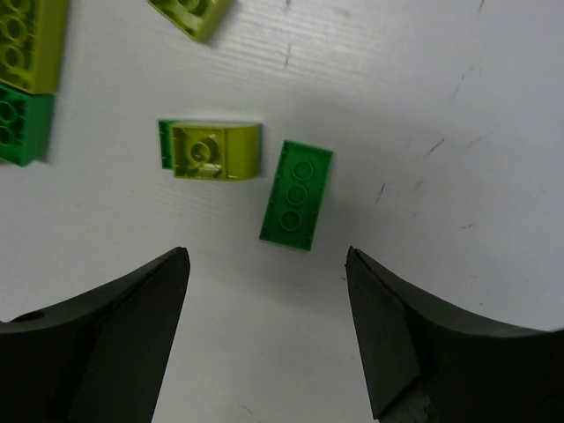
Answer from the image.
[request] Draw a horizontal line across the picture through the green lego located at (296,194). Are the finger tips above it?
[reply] no
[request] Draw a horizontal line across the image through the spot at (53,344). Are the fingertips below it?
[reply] no
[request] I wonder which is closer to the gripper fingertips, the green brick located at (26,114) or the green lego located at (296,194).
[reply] green lego
